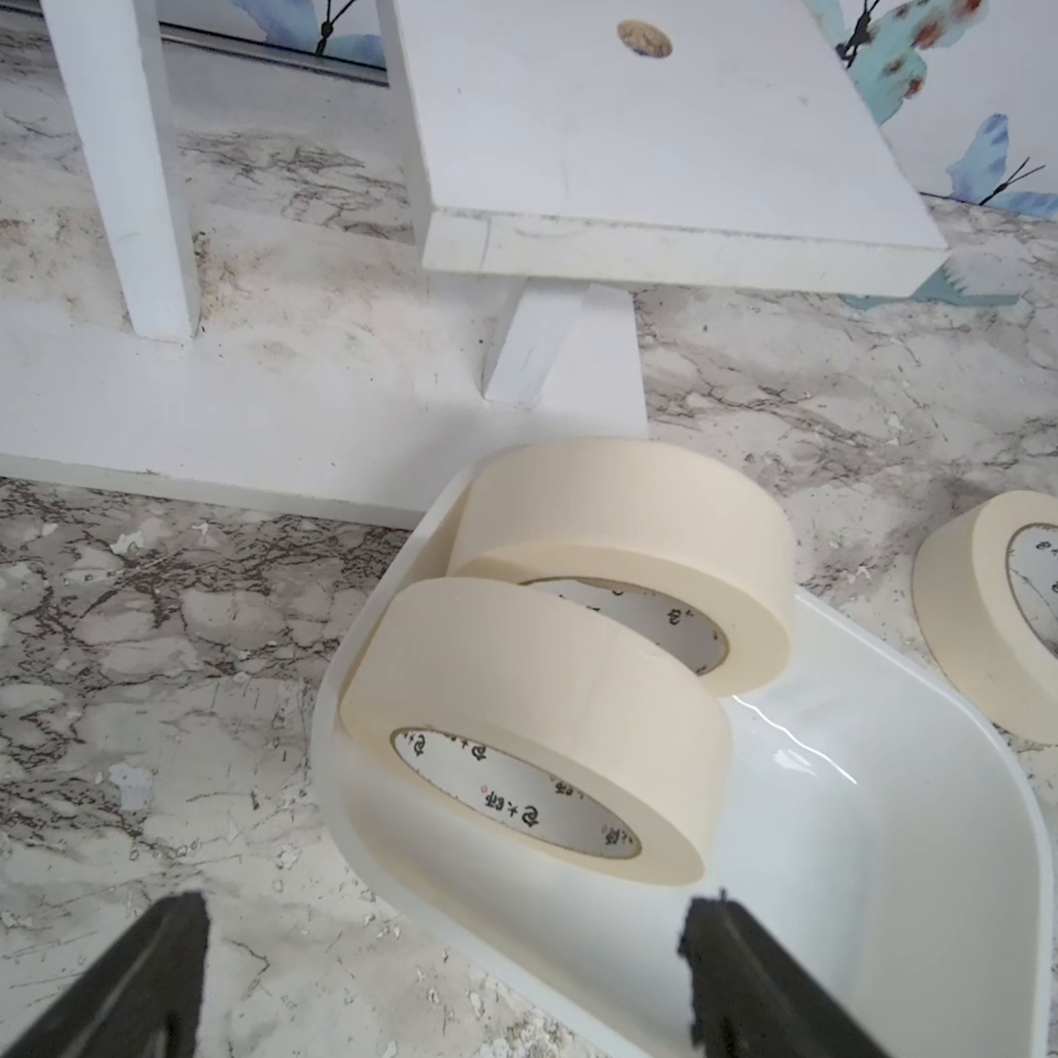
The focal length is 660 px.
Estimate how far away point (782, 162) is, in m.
0.183
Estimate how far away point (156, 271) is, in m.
0.261
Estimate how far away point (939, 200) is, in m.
0.512
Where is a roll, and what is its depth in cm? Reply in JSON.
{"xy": [524, 706], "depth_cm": 16.8}
